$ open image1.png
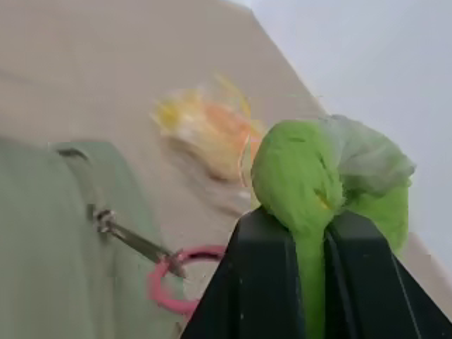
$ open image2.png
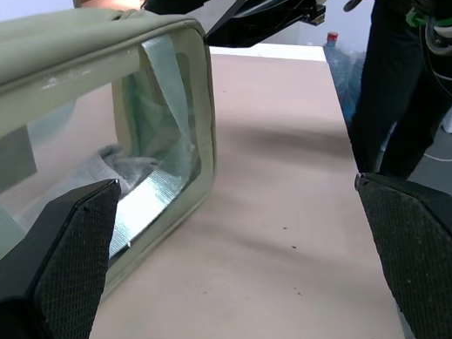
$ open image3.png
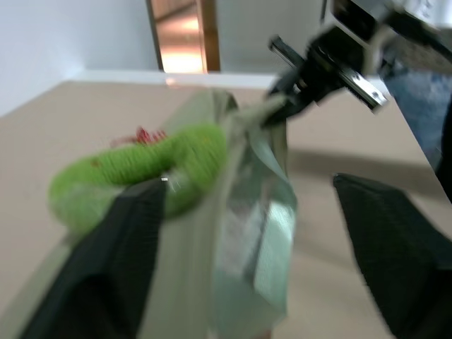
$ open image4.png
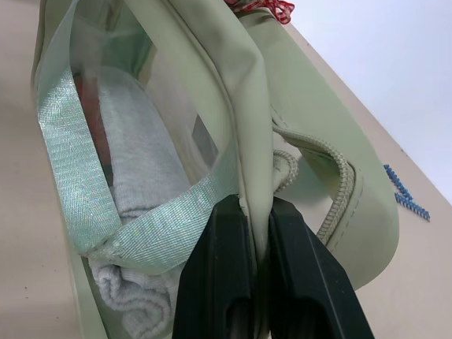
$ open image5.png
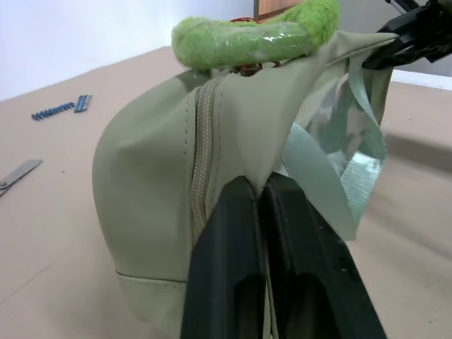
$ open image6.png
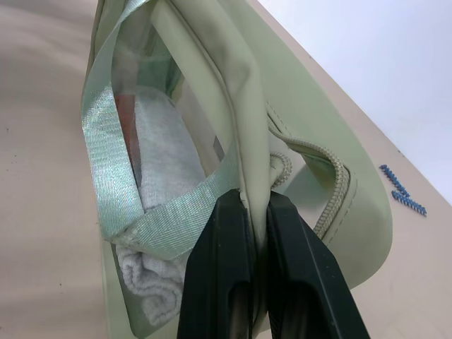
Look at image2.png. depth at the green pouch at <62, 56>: 15.8 centimeters
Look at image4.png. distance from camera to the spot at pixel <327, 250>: 6.9 centimeters
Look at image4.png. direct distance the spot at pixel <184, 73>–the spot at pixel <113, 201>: 7.6 centimeters
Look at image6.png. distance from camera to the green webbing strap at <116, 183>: 15.9 centimeters
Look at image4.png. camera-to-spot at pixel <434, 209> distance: 52.6 centimeters
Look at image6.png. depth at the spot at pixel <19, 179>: 19.5 centimeters
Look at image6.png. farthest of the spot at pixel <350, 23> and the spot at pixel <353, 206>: the spot at pixel <350, 23>
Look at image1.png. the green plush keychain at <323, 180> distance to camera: 8.6 centimeters
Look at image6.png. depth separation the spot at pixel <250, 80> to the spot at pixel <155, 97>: 10.5 centimeters
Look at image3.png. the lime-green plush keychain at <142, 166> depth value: 13.3 centimeters
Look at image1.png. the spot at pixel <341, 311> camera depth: 6.9 centimeters
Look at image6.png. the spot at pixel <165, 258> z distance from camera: 12.6 centimeters
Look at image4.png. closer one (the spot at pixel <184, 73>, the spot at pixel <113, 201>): the spot at pixel <184, 73>
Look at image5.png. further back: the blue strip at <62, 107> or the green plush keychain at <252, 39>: the blue strip
